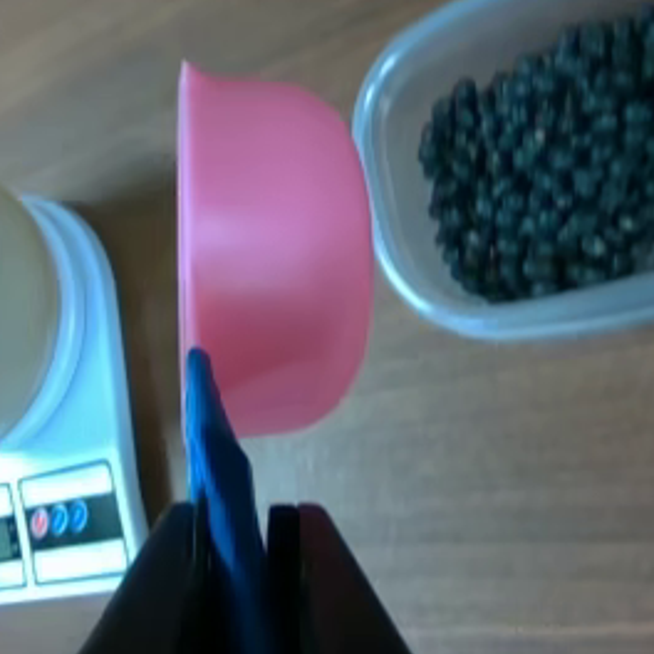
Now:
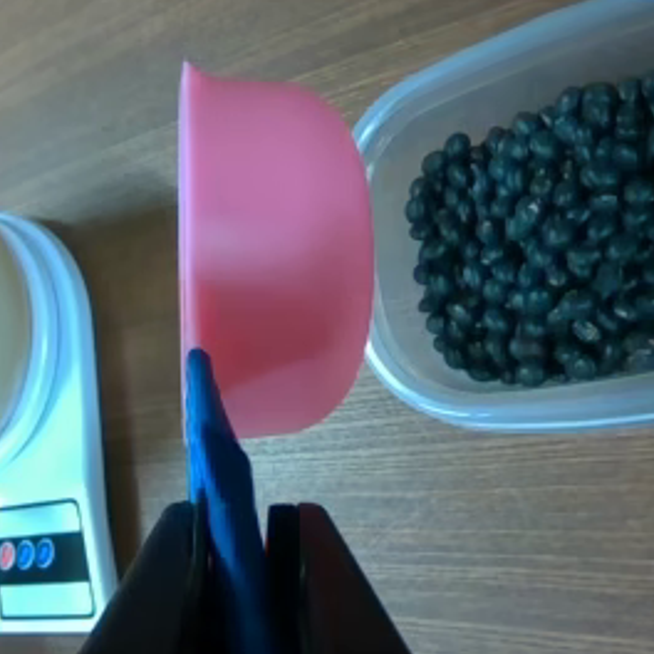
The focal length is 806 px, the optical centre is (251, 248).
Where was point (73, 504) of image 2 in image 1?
[105, 465]
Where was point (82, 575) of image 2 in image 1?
[117, 533]
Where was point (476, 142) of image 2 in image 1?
[482, 86]
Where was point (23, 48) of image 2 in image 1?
[39, 43]
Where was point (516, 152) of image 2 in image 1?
[520, 90]
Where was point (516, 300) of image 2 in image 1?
[527, 225]
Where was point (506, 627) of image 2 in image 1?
[531, 546]
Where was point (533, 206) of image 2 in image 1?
[539, 136]
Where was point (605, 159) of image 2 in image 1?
[603, 86]
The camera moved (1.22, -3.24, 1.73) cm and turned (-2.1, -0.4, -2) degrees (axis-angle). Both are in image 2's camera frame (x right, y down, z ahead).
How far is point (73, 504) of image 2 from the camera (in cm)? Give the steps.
Match in image 1: (105, 465)
Lens distortion: small
Without the rotation = (105, 465) rotated by (2.1, 0.4, 2) degrees = (105, 428)
Disparity in y = 428 - 504 = -76 px
Pixels from centre = 428 - 248 = 180 px
Depth = (focal length · move down - pixels from centre · move ahead) / disparity = (806 · (-3.24) - 180 · 1.73) / (-76) = (-2611.44 - 311.4) / (-76) = -2922.84 / (-76) = 38.5 cm
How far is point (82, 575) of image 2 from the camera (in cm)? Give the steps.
Match in image 1: (117, 533)
Lens distortion: small
Without the rotation = (117, 533) rotated by (2.1, 0.4, 2) degrees = (115, 495)
Disparity in y = 495 - 575 = -80 px
Pixels from centre = 495 - 248 = 247 px
Depth = (focal length · move down - pixels from centre · move ahead) / disparity = (806 · (-3.24) - 247 · 1.73) / (-80) = (-2611.44 - 427.31) / (-80) = -3038.75 / (-80) = 38.0 cm
